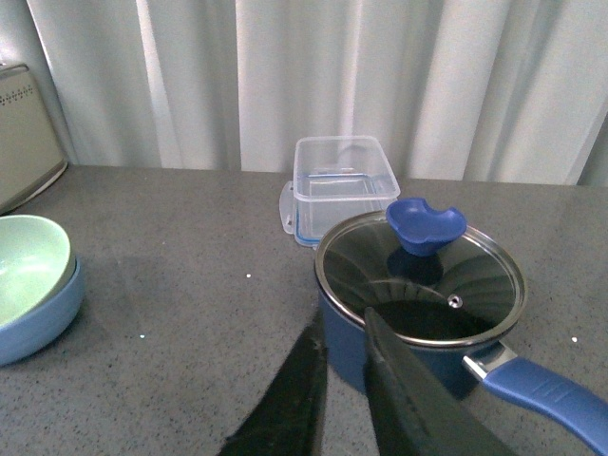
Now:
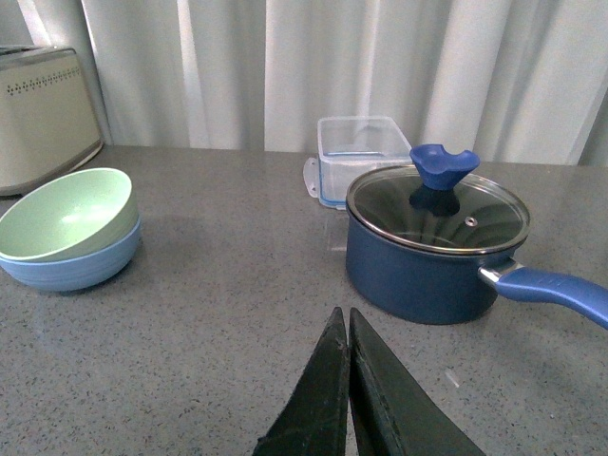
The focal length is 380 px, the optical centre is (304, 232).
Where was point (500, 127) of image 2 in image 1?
[494, 145]
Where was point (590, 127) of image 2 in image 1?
[591, 146]
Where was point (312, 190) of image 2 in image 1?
[287, 224]
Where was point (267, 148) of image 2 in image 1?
[244, 168]
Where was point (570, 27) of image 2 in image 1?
[571, 39]
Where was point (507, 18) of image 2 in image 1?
[502, 30]
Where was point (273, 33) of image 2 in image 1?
[244, 47]
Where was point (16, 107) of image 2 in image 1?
out of view
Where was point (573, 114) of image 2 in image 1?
[573, 132]
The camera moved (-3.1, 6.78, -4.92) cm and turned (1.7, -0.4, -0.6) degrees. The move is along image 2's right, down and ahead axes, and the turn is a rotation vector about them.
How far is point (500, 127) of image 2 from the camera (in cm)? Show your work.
Same point in image 1: (494, 145)
Lens distortion: small
With the camera's turn undone = (494, 145) rotated by (-1.7, 0.4, 0.6) degrees = (497, 159)
Shift in y = 159 - 127 = 32 px
Pixels from centre = 159 - 232 = -73 px
Depth = (focal length * move down - pixels from centre * move ahead) / shift = (380 * 6.78 - (-73) * (-4.92)) / 32 = (2576.4 - 359.16) / 32 = 2217.24 / 32 = 69.3 cm
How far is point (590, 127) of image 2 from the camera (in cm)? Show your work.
Same point in image 1: (591, 146)
Lens distortion: small
With the camera's turn undone = (591, 146) rotated by (-1.7, 0.4, 0.6) degrees = (594, 160)
Shift in y = 160 - 127 = 33 px
Pixels from centre = 160 - 232 = -72 px
Depth = (focal length * move down - pixels from centre * move ahead) / shift = (380 * 6.78 - (-72) * (-4.92)) / 33 = (2576.4 - 354.24) / 33 = 2222.16 / 33 = 67.3 cm
